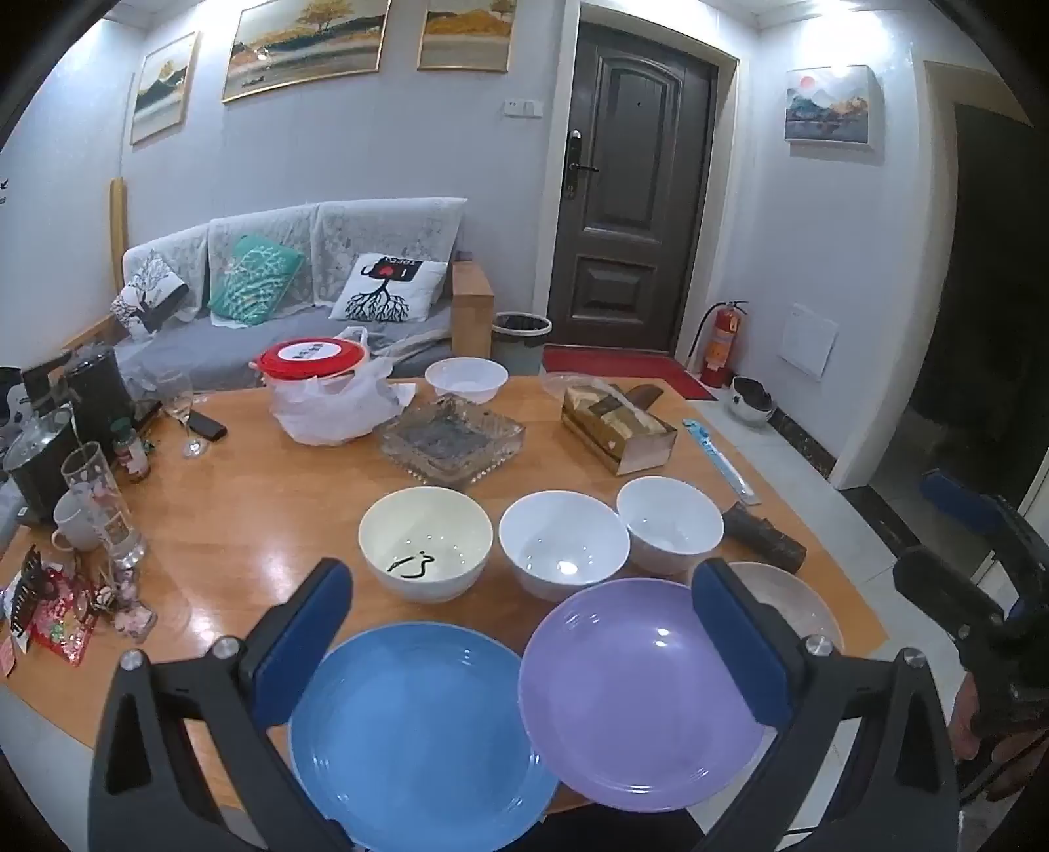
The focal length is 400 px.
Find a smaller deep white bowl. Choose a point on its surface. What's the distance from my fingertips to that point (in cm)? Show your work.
Where the fingertips would meet: pixel (521, 547), depth: about 13.1 cm
Smaller deep white bowl: pixel (464, 371), depth: about 72.8 cm
Ahead = object depth - fingertip depth = 72.8 - 13.1 = 59.7 cm
Right of the fingertips: about -10.6 cm
Down from the fingertips: about -16.8 cm
Straight-line distance = sqrt(ahead^2 + right^2 + down^2) = sqrt(59.7^2 + (-10.6)^2 + (-16.8)^2) = 62.9 cm
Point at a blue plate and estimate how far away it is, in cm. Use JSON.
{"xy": [410, 744], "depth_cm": 22.6}
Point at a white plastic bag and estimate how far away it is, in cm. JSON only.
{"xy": [322, 412], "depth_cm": 48.3}
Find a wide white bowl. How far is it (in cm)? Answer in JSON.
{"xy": [424, 539], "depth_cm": 39.2}
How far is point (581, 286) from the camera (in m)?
2.083
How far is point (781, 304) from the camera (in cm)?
161.0
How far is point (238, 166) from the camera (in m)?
1.168
